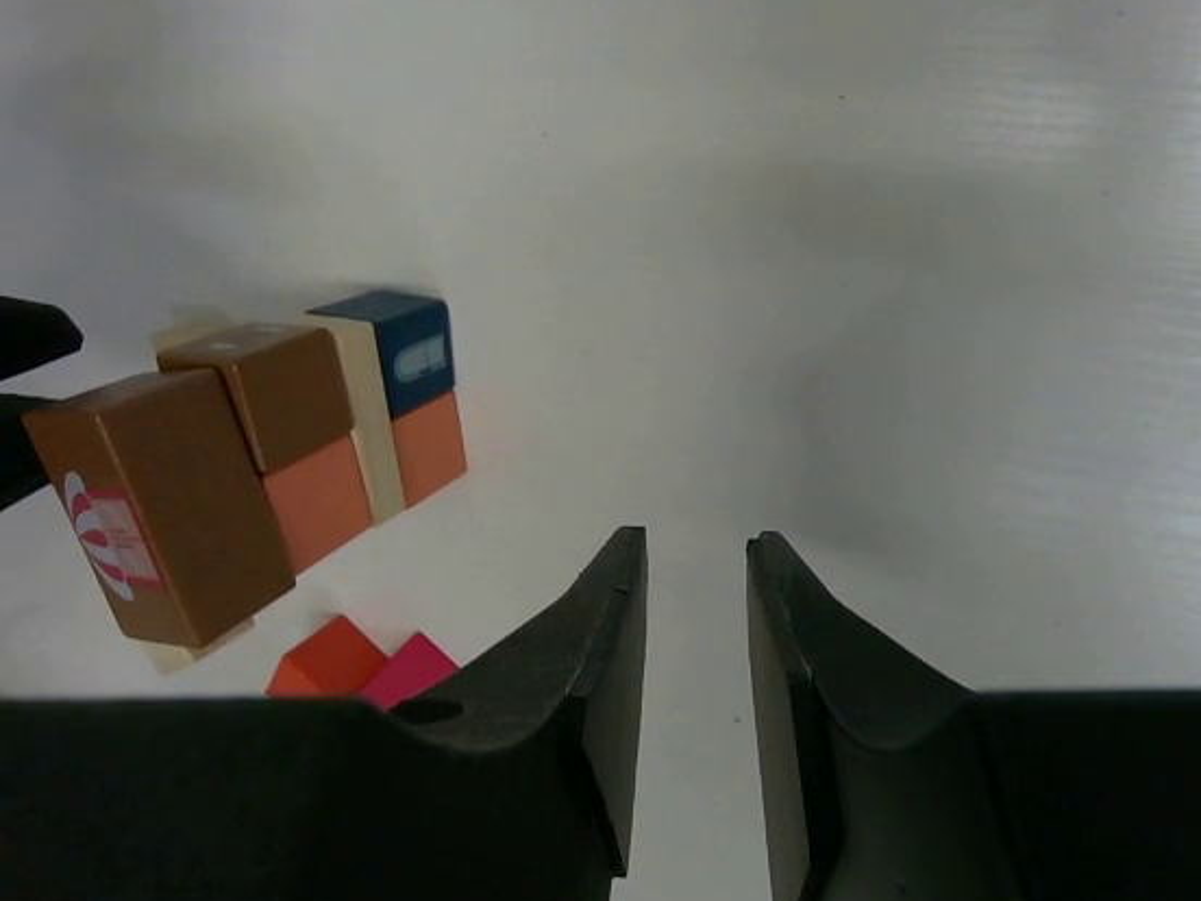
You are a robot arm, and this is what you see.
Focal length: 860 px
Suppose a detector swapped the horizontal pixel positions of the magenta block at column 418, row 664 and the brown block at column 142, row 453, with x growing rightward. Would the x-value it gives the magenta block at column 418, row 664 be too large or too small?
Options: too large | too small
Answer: too small
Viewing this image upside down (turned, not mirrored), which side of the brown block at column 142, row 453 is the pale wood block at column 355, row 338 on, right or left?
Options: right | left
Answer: left
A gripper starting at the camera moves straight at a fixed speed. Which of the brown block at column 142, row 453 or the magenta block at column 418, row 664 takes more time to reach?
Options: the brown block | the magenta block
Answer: the magenta block
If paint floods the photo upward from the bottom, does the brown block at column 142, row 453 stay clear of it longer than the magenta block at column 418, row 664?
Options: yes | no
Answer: yes
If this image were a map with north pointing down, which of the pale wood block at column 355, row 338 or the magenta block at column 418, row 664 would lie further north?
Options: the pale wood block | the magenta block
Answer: the magenta block
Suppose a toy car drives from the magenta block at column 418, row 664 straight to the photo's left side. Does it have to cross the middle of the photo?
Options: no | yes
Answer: no
